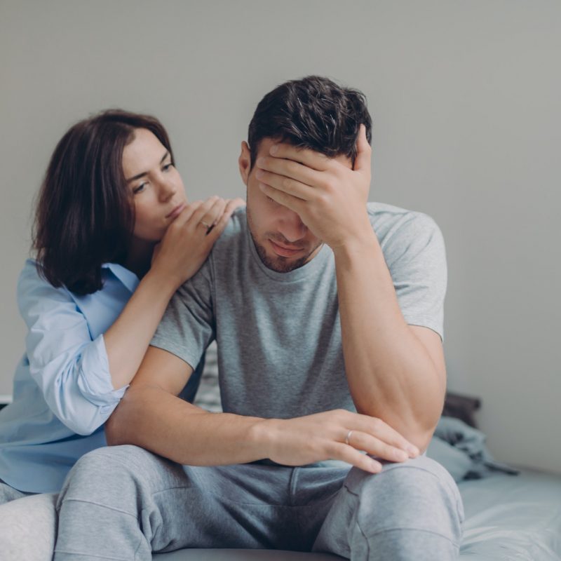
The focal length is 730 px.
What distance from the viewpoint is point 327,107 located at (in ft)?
4.30

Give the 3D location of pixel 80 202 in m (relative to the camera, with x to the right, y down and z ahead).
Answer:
(-0.46, -0.18, 1.69)

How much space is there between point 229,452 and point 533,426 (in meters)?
1.71

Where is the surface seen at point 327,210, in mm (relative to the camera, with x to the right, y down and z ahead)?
(82, -121, 1276)

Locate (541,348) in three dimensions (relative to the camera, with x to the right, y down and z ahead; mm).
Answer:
(899, 233, 2531)

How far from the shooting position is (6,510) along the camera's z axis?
48.0 inches

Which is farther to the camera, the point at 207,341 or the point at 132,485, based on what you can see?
the point at 207,341

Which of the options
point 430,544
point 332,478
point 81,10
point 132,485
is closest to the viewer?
point 430,544

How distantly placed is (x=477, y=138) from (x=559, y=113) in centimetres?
28

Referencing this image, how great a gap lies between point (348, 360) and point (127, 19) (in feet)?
7.57

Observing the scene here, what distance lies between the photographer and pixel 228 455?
3.95ft

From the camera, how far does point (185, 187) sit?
3031 mm

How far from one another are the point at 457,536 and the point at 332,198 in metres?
0.58

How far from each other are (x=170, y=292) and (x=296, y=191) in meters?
0.39

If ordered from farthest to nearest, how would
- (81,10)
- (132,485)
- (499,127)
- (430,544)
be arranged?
(81,10) > (499,127) > (132,485) > (430,544)

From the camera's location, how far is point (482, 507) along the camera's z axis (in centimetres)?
196

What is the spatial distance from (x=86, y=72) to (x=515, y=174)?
1.83 m

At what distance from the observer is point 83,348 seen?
1515mm

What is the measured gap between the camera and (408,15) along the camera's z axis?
8.57 ft

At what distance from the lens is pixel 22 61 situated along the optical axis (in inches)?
126

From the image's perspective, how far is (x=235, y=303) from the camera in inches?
59.8

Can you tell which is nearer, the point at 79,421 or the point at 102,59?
the point at 79,421

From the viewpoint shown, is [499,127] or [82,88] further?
[82,88]
